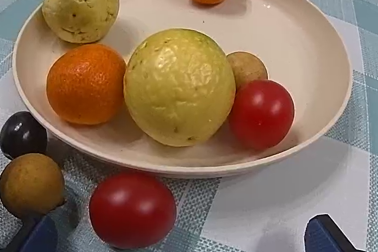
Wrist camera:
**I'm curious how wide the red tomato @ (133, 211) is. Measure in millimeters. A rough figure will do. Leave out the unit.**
33

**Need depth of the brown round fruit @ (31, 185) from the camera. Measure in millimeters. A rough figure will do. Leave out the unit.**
106

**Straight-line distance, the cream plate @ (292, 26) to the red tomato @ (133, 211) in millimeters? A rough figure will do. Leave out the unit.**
182

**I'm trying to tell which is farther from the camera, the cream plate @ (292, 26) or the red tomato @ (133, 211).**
cream plate

